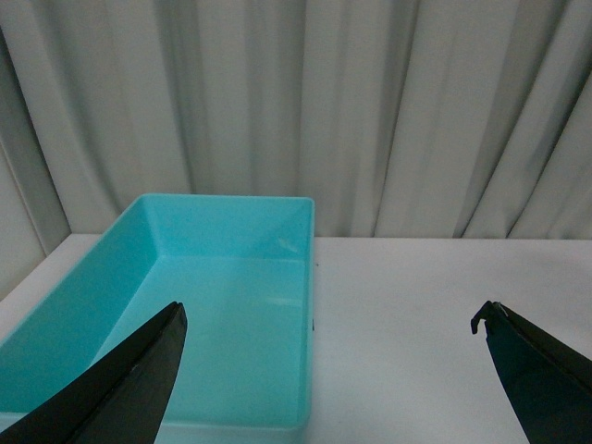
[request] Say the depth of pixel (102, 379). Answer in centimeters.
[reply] 7.0 centimeters
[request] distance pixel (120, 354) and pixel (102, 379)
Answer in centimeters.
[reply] 0.7 centimeters
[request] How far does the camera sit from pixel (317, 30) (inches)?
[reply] 16.9 inches
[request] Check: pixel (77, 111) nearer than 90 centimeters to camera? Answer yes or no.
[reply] Yes
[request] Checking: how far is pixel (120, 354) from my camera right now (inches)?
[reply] 3.0 inches
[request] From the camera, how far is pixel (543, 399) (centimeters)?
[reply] 7.9 centimeters
